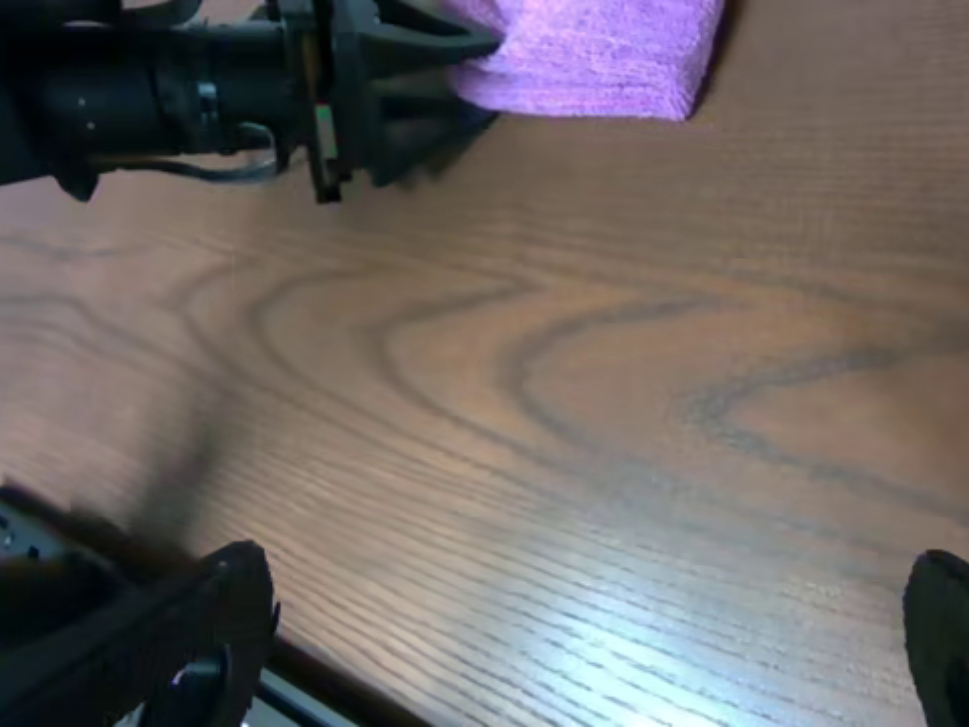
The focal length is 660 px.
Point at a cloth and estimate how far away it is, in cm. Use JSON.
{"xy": [598, 57], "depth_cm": 30.7}
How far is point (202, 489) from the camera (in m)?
0.39
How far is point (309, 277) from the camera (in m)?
0.40
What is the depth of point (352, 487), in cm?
33.5
